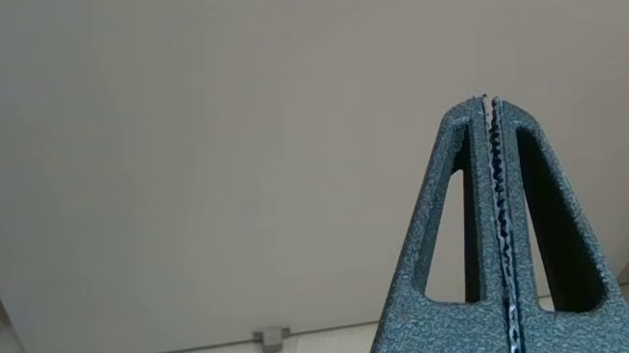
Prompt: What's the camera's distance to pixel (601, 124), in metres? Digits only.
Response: 0.759

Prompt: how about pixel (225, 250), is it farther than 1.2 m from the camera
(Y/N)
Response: N.

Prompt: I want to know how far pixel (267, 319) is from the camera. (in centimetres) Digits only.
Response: 93.4

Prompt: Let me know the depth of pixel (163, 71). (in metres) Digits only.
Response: 0.685

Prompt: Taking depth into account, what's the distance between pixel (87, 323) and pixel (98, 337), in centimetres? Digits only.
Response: 3.0

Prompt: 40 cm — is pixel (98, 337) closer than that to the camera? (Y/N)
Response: N.

